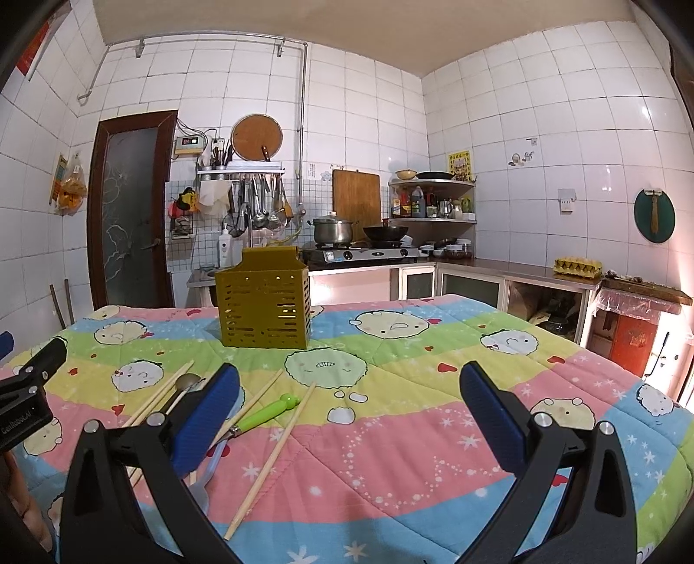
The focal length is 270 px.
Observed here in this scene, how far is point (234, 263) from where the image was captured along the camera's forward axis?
1.658m

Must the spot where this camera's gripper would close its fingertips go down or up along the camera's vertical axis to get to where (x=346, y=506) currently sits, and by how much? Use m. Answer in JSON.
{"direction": "down", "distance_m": 0.122}

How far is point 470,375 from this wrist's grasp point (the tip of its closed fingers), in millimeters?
59

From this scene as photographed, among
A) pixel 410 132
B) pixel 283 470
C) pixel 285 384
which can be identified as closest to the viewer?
pixel 283 470

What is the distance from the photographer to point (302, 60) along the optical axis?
1.615 metres

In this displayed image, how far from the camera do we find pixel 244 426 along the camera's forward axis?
0.222m

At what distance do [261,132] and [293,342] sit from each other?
5.696ft

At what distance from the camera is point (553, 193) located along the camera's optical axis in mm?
1392

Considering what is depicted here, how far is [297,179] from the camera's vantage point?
1.790 meters

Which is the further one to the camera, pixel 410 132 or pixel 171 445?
pixel 410 132

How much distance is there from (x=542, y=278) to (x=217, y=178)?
1992 mm

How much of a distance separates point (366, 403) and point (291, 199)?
5.687ft

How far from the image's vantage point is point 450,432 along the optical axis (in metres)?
0.212

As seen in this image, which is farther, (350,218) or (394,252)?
(350,218)

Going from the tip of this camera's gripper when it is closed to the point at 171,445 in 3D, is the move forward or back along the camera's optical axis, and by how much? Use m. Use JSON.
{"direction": "back", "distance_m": 0.076}

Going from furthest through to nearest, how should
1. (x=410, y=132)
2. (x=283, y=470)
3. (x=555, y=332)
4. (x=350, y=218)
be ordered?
(x=410, y=132), (x=350, y=218), (x=555, y=332), (x=283, y=470)

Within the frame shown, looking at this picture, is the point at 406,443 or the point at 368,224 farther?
the point at 368,224

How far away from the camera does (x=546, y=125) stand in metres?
1.281

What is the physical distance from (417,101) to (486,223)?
149.7 cm

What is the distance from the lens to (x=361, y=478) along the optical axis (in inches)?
6.70

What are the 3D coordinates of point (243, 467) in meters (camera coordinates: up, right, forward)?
(-0.152, -0.087, 0.172)

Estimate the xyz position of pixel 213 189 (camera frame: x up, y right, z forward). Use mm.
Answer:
(576, -814, 1395)

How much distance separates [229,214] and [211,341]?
138.4 cm

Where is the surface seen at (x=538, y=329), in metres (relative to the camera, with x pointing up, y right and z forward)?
(-0.080, 0.340, 0.384)

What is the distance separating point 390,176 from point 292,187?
907mm

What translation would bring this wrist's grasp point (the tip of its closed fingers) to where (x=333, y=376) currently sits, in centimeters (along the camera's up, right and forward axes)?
(-8.3, -2.0, 20.7)

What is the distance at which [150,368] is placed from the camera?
313mm
